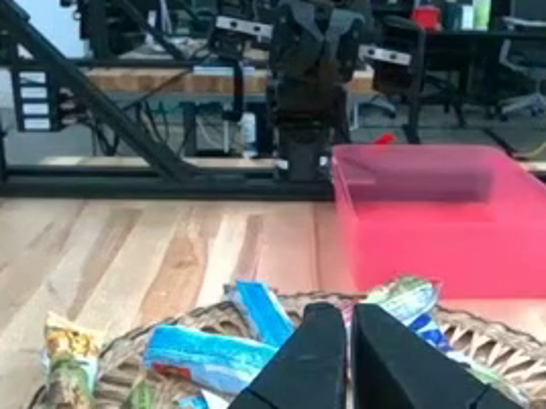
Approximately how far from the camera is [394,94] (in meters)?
0.612

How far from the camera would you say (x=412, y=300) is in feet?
1.583

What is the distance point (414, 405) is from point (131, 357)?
1.287 ft

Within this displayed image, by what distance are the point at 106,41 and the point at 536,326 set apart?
172.0cm

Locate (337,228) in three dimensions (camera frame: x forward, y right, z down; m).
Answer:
(0.681, 0.067, 0.025)

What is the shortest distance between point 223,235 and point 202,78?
1.128 metres

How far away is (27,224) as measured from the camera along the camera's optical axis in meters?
0.695

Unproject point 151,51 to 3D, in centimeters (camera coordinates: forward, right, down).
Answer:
(195.3, -35.0, -44.2)

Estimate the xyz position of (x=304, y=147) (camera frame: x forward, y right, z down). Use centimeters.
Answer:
(75.7, 3.7, -6.4)

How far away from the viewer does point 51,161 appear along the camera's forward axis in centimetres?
91.6

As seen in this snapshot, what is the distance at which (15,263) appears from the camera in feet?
1.957

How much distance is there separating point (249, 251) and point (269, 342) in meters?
0.212

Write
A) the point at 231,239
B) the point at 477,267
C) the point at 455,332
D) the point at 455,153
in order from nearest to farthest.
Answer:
the point at 455,332 < the point at 477,267 < the point at 231,239 < the point at 455,153

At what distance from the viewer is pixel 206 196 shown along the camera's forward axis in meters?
0.766

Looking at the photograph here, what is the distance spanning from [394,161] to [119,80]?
1180 mm

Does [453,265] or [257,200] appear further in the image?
[257,200]

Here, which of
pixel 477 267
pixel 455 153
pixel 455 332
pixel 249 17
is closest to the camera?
pixel 455 332

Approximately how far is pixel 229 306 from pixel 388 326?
416 mm

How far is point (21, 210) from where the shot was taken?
0.738 metres

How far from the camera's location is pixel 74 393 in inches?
14.11

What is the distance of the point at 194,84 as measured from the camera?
173.9cm

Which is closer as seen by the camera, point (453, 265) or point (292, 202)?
point (453, 265)

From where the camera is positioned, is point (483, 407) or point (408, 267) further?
point (408, 267)
